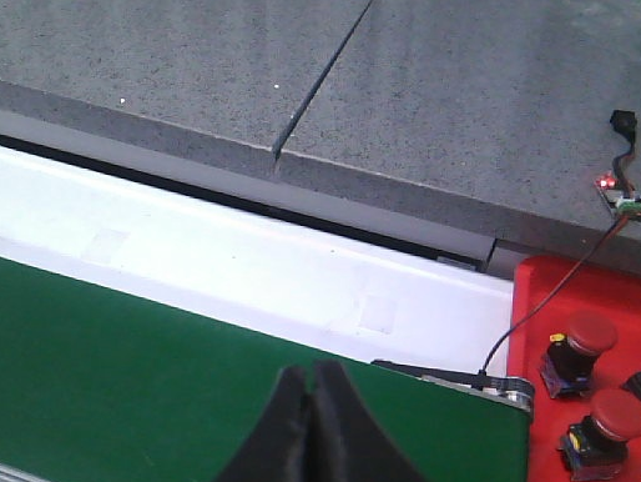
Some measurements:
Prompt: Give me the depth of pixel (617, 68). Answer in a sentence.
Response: Pixel (617, 68) sits about 75.8 centimetres away.

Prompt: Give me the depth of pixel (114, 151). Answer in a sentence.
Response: Pixel (114, 151) sits about 66.2 centimetres away.

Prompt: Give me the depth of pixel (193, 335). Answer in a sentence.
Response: Pixel (193, 335) sits about 44.9 centimetres away.

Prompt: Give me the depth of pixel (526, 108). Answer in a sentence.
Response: Pixel (526, 108) sits about 67.1 centimetres away.

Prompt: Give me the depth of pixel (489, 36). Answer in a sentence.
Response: Pixel (489, 36) sits about 79.2 centimetres away.

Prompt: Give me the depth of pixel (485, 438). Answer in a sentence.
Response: Pixel (485, 438) sits about 40.9 centimetres away.

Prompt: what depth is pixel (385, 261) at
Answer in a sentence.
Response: It's about 62.0 centimetres away.

